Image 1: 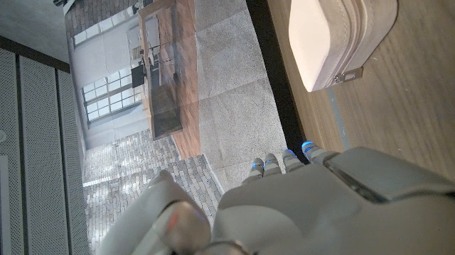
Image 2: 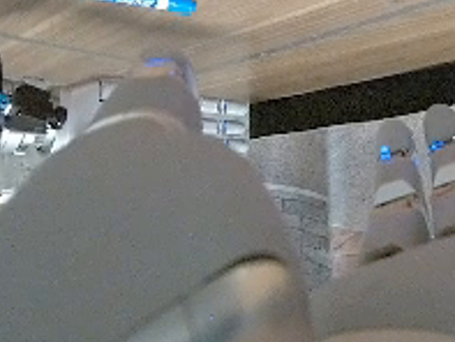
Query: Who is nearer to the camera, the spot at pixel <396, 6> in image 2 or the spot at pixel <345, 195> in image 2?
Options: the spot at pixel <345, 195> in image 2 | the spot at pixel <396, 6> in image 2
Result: the spot at pixel <396, 6> in image 2
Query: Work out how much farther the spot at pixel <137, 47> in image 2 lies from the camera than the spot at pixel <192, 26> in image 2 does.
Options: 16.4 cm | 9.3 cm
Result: 9.3 cm
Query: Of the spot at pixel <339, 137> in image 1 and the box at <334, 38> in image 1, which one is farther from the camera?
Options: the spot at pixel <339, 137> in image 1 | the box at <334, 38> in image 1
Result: the spot at pixel <339, 137> in image 1
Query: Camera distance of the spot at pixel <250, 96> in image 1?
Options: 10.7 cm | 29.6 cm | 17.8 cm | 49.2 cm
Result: 49.2 cm
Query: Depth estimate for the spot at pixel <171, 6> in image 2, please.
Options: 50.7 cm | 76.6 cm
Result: 50.7 cm
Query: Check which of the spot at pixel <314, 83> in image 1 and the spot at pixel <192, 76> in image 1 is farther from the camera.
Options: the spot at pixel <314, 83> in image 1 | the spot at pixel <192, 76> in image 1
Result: the spot at pixel <192, 76> in image 1
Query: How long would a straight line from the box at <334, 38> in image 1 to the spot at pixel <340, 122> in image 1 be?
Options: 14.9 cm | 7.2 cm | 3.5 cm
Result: 14.9 cm
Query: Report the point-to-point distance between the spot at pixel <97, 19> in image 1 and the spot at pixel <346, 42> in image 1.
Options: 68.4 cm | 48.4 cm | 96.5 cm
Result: 96.5 cm
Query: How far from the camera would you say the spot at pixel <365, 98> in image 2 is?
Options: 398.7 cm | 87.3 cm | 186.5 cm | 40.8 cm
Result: 87.3 cm
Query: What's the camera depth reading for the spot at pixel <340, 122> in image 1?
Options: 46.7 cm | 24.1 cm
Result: 24.1 cm
